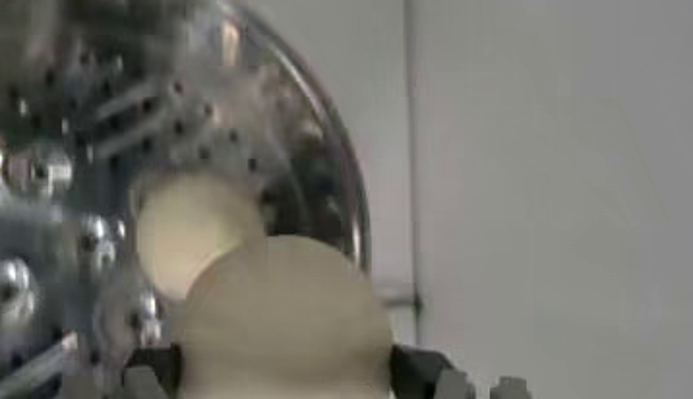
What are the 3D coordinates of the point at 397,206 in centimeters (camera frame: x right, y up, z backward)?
(4.7, -0.7, -62.9)

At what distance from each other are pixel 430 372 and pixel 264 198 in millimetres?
223

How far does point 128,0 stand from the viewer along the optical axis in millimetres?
367

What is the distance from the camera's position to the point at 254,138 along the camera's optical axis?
1.363ft

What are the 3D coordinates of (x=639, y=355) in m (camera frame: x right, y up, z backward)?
(0.167, -0.090, -0.391)

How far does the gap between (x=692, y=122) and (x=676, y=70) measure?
1.42 inches

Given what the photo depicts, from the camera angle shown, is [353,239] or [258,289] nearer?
[258,289]

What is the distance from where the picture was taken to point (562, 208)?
1.532 ft

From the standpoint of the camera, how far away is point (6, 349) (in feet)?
1.043

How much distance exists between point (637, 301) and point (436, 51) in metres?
0.349

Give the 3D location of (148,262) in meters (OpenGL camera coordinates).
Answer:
(-0.113, -0.036, -0.350)

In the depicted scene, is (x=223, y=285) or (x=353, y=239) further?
(x=353, y=239)

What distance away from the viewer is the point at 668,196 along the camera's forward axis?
15.58 inches

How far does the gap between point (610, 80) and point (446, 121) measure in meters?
0.190

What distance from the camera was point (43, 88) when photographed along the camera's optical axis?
369 mm

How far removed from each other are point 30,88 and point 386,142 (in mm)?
364

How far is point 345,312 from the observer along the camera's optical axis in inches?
9.14

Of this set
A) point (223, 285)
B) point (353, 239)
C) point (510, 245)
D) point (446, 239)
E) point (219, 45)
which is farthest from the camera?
point (446, 239)

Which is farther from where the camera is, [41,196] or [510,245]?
[510,245]

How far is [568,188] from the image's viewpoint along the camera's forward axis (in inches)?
18.40

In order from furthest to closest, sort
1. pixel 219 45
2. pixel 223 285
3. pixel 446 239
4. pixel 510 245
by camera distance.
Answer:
pixel 446 239 → pixel 510 245 → pixel 219 45 → pixel 223 285

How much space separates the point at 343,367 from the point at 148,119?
0.234 metres

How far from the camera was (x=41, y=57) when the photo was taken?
0.375m
